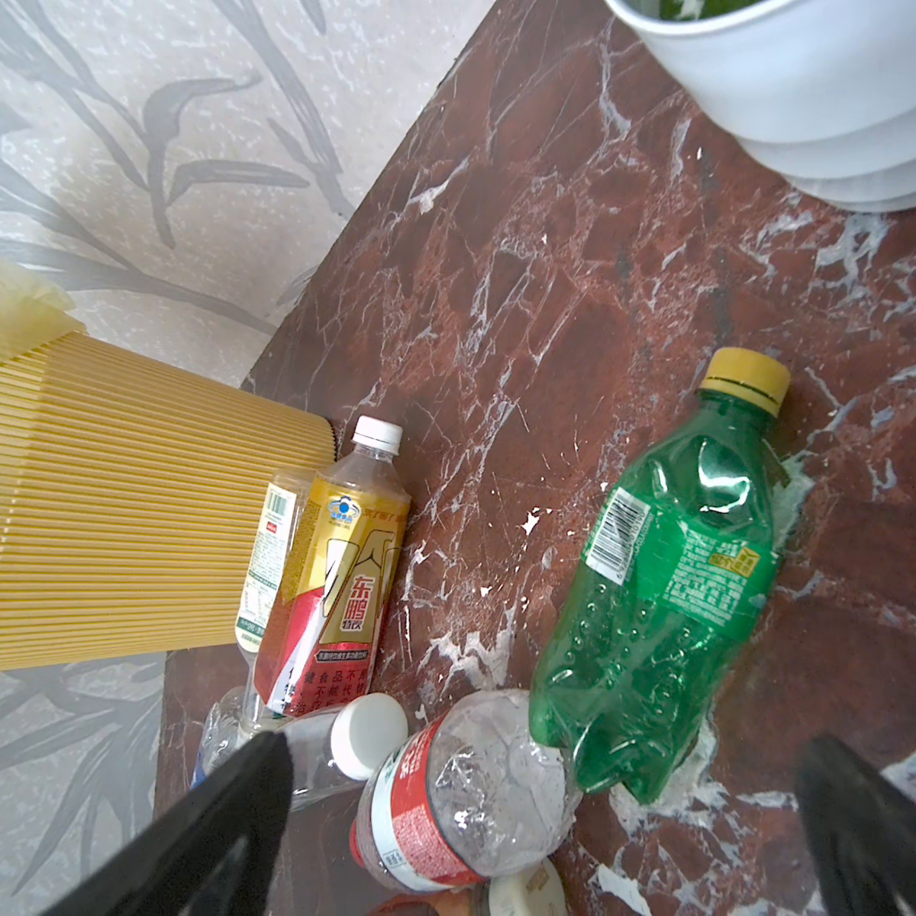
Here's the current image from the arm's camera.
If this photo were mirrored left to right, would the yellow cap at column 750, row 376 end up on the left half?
Yes.
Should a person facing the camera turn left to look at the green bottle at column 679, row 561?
Yes.
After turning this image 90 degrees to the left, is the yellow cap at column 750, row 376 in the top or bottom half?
Top.
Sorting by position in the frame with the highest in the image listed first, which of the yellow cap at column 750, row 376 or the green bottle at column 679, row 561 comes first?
The yellow cap.
